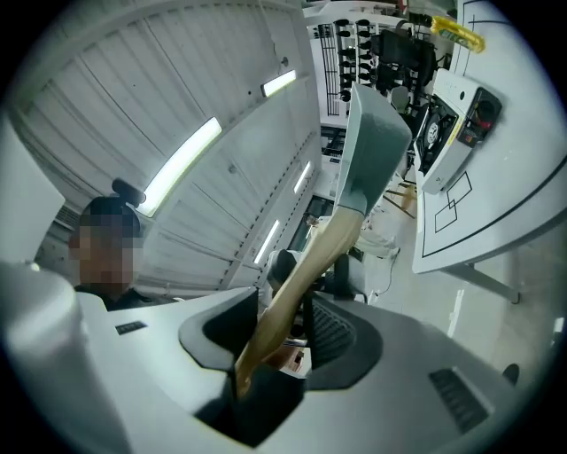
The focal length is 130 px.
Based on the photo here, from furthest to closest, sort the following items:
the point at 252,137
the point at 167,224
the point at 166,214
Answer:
the point at 252,137 → the point at 167,224 → the point at 166,214

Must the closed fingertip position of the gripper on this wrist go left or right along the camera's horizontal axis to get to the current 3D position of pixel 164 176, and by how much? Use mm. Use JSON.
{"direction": "left", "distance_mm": 1056}

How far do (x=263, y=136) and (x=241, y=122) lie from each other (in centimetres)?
83.9

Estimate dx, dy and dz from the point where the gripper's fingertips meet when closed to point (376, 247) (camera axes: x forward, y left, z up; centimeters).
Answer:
(172.1, -143.7, -29.7)

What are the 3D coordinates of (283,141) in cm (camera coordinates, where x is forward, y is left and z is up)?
(294.9, 0.0, 204.1)

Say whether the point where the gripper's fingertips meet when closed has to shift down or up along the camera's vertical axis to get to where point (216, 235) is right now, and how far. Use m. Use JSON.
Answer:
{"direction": "down", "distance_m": 0.123}

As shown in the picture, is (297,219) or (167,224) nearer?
(167,224)

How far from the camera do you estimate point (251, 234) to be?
3025 millimetres

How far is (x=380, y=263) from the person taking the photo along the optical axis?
218.8 centimetres

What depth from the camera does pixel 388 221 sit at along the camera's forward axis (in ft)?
7.973

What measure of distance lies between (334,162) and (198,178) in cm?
480.6

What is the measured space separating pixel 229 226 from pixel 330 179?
3.833 meters

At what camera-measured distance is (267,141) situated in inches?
97.09

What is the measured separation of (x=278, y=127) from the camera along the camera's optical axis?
8.482 ft

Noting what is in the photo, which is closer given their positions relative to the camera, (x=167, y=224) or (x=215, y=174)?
(x=167, y=224)

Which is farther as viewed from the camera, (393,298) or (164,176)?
(393,298)

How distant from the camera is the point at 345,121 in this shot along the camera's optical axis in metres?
5.666

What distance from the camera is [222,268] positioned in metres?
2.612

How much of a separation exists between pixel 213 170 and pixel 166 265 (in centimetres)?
151.6

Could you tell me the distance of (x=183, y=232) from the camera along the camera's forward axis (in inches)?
63.87

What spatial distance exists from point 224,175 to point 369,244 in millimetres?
2473

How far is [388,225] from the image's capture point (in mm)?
2368

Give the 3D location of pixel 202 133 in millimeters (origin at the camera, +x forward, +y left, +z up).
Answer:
(1062, 814, 919)

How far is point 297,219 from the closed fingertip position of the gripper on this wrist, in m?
4.356

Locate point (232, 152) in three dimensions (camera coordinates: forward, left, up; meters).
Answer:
(1.889, 0.810, 1.142)

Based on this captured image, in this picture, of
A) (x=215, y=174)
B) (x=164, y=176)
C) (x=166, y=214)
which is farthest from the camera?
(x=215, y=174)

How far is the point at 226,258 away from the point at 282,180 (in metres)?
2.352
